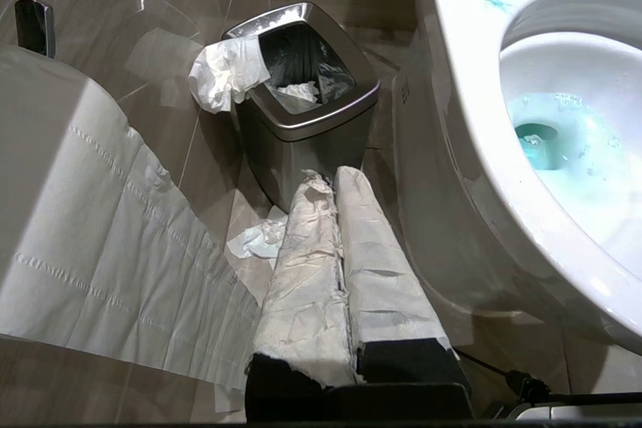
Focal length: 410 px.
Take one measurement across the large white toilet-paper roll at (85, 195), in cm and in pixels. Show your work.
True size ≈ 10.6 cm
Edge pixels: (52, 344), (109, 93)
Size in pixels = √((109 - 52)² + (344 - 93)²) = 257 px
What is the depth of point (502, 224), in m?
0.371
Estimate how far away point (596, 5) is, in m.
0.502
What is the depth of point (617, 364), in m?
0.714
